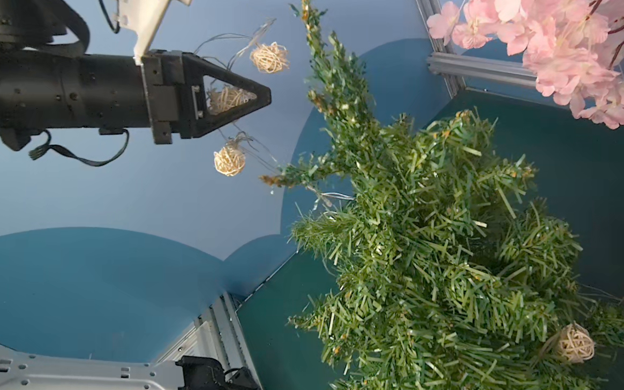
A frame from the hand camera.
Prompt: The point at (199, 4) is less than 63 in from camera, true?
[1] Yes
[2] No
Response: 1

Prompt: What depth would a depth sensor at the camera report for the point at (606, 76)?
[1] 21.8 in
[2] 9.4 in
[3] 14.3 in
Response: 2

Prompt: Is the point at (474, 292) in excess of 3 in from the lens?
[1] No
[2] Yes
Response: 2

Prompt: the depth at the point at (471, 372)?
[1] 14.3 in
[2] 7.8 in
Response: 2

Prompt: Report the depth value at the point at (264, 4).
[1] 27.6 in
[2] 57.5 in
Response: 1

